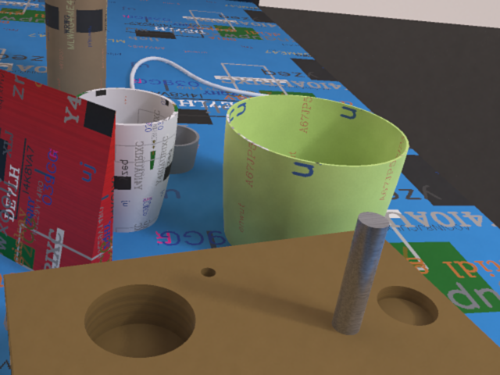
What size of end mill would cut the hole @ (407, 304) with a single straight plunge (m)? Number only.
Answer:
0.025
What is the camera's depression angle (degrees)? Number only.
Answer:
27
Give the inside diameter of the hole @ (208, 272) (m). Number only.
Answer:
0.006
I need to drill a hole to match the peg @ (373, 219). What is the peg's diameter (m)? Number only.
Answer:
0.011
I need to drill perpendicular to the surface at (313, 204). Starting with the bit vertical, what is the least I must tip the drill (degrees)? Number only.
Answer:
86
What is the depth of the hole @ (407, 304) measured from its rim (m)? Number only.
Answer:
0.007
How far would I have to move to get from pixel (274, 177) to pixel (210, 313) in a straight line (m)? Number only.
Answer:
0.108
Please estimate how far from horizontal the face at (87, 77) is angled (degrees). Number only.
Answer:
90
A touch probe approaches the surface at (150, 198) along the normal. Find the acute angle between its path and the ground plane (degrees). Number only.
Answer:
8
